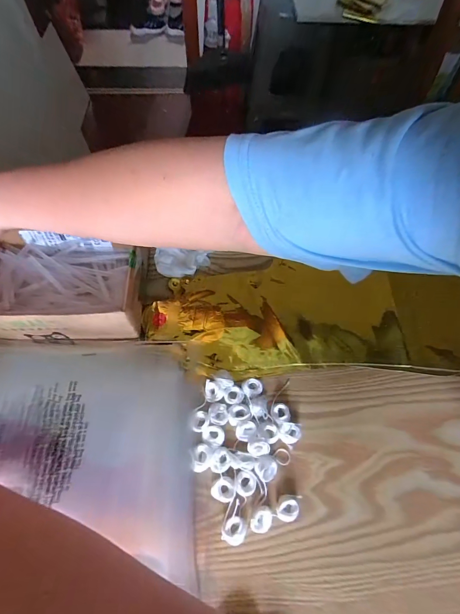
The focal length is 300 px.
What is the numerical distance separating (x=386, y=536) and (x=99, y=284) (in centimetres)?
37.5

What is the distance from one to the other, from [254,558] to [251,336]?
0.665 feet

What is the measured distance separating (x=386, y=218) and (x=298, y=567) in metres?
0.293

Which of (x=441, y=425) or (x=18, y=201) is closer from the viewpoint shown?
(x=18, y=201)

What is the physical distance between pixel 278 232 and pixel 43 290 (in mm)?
258

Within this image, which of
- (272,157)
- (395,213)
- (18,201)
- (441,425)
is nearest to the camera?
(395,213)

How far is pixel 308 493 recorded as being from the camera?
28.7cm

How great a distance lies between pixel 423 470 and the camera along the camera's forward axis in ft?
0.979

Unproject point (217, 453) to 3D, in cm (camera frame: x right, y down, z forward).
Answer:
(-1.2, 14.1, 29.3)

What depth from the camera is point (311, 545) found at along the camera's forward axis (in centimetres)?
27.2

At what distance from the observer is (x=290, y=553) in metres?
0.269

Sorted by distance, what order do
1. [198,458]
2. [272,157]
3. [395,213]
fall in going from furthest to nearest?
[198,458]
[272,157]
[395,213]

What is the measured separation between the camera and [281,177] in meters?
0.190

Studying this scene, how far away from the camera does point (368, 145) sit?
0.174m

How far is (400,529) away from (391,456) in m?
0.061

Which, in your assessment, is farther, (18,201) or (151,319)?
(151,319)

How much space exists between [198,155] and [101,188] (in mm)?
74

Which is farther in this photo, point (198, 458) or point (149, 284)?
point (149, 284)

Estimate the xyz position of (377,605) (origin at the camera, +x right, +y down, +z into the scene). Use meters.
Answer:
(0.124, 0.251, 0.255)

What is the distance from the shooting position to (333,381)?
0.333m

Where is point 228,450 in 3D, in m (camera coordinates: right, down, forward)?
(-0.002, 0.138, 0.293)

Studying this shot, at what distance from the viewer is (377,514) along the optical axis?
0.925 ft

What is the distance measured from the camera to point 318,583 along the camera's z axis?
10.24 inches
